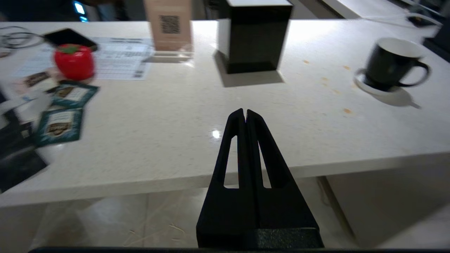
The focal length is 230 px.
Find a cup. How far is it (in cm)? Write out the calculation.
Position in the image: (396, 55)
Edge pixels: (394, 87), (404, 40)
Apparent size = sqrt((404 - 394)**2 + (87 - 40)**2) = 48 px
Real size ~ 10.3 cm
Distance = focal length * real size / apparent size = 230 * 10.3 / 48 = 49.4 cm
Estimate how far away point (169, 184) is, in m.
0.36
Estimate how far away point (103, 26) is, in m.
0.72
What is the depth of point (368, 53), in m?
0.67
